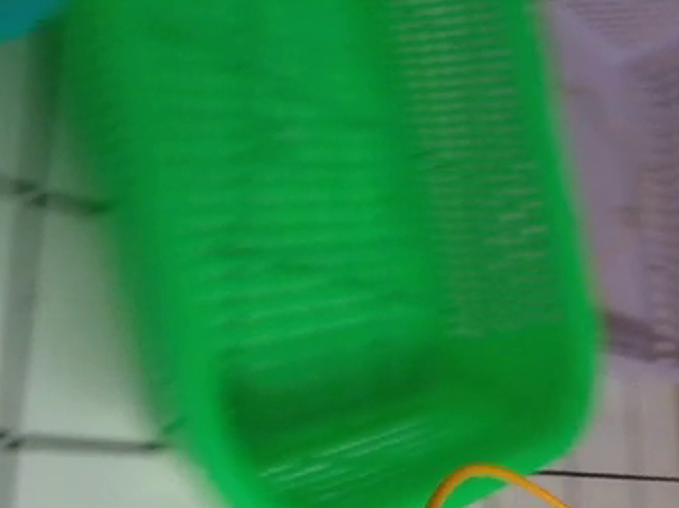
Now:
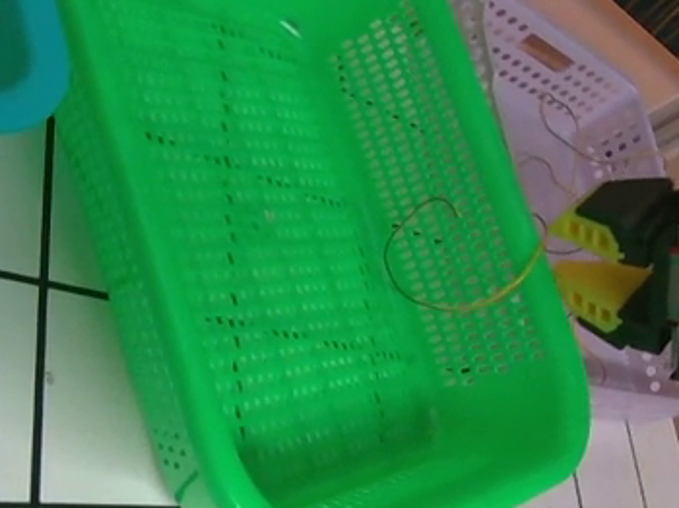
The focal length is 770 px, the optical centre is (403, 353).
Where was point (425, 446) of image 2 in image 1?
[423, 395]
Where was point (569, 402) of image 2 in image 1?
[578, 372]
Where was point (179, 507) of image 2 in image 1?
[166, 447]
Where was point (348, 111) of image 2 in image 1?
[385, 20]
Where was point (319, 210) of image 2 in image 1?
[341, 130]
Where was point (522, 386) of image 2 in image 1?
[532, 348]
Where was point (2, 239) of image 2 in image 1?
out of view
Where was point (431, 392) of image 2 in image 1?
[436, 338]
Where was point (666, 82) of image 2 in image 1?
out of view
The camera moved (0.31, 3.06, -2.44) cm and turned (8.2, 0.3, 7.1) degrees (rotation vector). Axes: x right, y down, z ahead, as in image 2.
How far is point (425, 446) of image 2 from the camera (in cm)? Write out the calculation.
In image 1: (423, 395)
Lens distortion: small
Without the rotation = (423, 395) rotated by (-8.2, -0.3, -7.1) degrees = (431, 504)
Disparity in y = 504 - 446 = 58 px
Pixels from centre = 504 - 353 = 151 px
Depth = (focal length × move down - pixels from centre × move ahead) / disparity = (770 × 3.06 - 151 × (-2.44)) / 58 = (2356.2 - (-368.44)) / 58 = 2724.64 / 58 = 47.0 cm
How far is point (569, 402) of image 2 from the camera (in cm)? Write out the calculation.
In image 1: (578, 372)
Lens distortion: small
Without the rotation = (578, 372) rotated by (-8.2, -0.3, -7.1) degrees = (584, 461)
Disparity in y = 461 - 402 = 59 px
Pixels from centre = 461 - 353 = 108 px
Depth = (focal length × move down - pixels from centre × move ahead) / disparity = (770 × 3.06 - 108 × (-2.44)) / 59 = (2356.2 - (-263.52)) / 59 = 2619.72 / 59 = 44.4 cm
